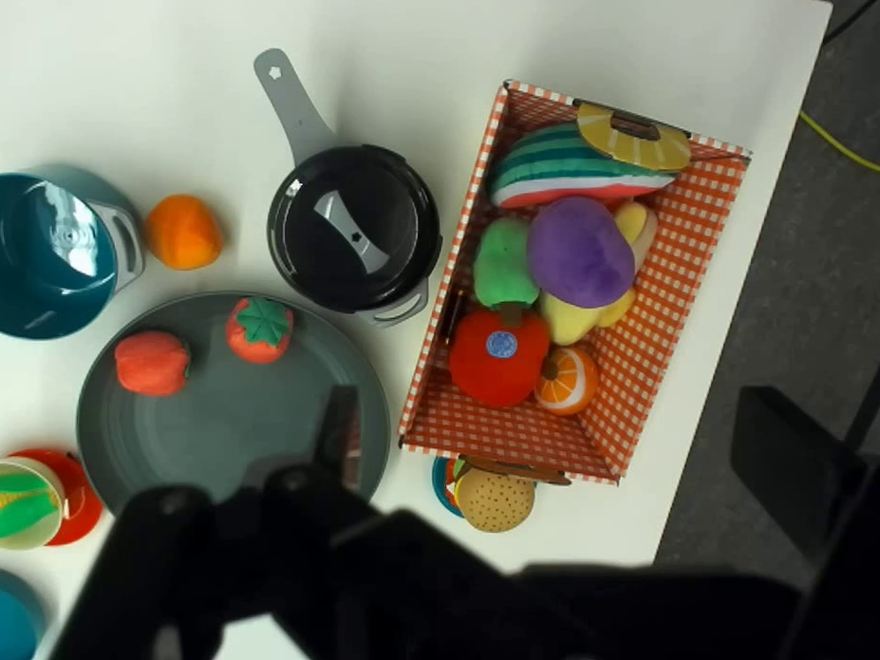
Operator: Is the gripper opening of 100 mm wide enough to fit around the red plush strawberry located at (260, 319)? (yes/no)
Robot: Yes.
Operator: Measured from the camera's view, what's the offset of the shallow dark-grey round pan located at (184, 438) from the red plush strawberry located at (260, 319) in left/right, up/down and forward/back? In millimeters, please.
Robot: Left by 80 mm; down by 102 mm; forward by 73 mm.
